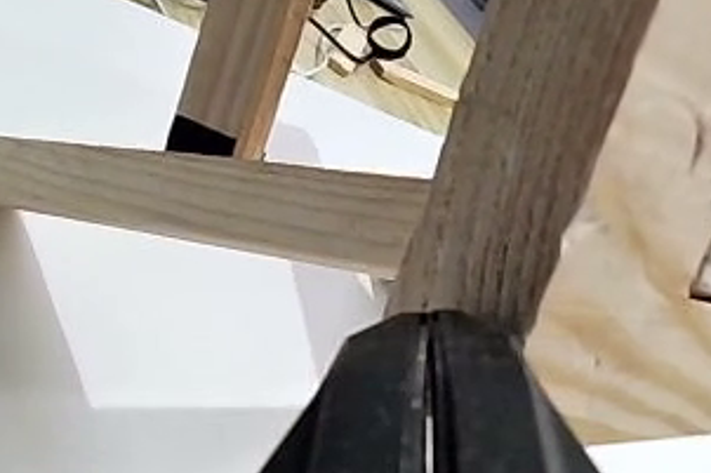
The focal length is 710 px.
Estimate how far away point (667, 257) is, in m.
0.104
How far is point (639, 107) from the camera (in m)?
0.090
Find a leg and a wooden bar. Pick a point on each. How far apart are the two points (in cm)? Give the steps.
Leg: at (594, 15), depth ≈ 9.0 cm
Wooden bar: at (156, 196), depth ≈ 15.3 cm
Difference in the image plane ≈ 8.1 cm
Depth difference = 15.3 - 9.0 = 6.3 cm
Distance = √(difference in the image plane² + depth difference²) = √(8.1² + 6.3²) = 10.3 cm
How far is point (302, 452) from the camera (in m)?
0.068
